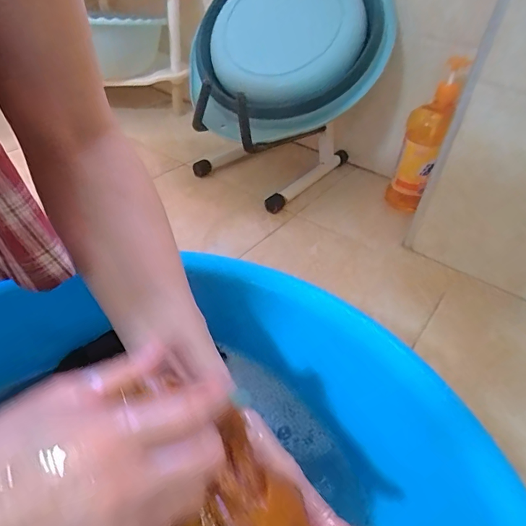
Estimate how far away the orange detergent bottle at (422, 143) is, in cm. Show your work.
Edges: (455, 55), (395, 209)
Physical span ≈ 30.8 cm
Span in pixels = √((455 − 395)² + (209 − 55)²) = 165 px
Focal length ≈ 400 px
Distance = focal length × physical span / span in pixels = 400 × 30.8 / 165 = 74.7 cm
